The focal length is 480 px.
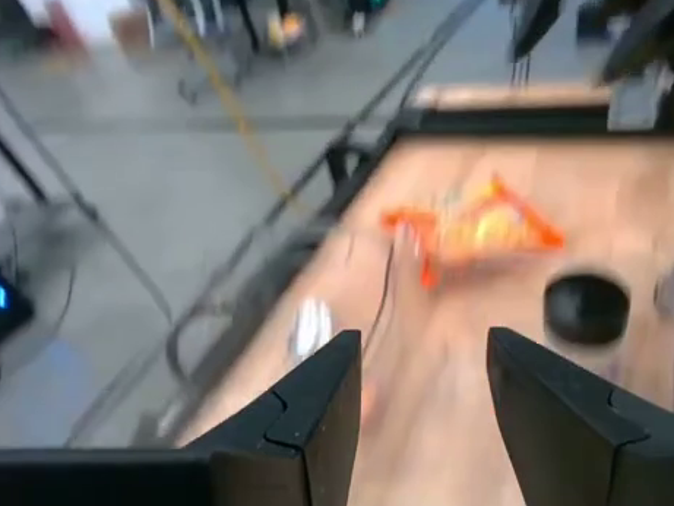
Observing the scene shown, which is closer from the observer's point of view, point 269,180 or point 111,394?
point 111,394

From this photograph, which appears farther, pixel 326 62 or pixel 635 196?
pixel 326 62

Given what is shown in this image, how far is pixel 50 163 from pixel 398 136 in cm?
381.7

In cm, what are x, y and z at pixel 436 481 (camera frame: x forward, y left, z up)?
(30.4, -6.6, -15.1)

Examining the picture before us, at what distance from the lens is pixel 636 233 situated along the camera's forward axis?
422mm

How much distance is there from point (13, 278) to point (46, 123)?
105.87 inches

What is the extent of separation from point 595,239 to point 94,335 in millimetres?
2000

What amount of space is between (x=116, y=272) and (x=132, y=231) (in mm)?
342

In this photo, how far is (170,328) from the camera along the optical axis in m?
1.88

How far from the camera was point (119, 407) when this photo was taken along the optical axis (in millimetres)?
1632

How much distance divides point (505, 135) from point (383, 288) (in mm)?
299

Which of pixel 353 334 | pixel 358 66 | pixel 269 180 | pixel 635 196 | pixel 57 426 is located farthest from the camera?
pixel 358 66

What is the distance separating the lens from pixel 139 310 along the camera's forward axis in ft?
6.64

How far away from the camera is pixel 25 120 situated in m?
4.80

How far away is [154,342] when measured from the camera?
6.036ft

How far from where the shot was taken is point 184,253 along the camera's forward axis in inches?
89.23

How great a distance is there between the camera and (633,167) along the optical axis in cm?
49.6

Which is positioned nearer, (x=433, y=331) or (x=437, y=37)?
(x=433, y=331)

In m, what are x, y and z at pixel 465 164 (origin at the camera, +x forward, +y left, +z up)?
(0.593, -0.164, 0.113)

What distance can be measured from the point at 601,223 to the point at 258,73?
404.9 centimetres

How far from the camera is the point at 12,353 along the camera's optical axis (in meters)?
2.04

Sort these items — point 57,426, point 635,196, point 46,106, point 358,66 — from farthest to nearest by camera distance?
point 46,106 → point 358,66 → point 57,426 → point 635,196

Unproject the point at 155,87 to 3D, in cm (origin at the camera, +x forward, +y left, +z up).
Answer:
(455.6, 167.3, 154.1)
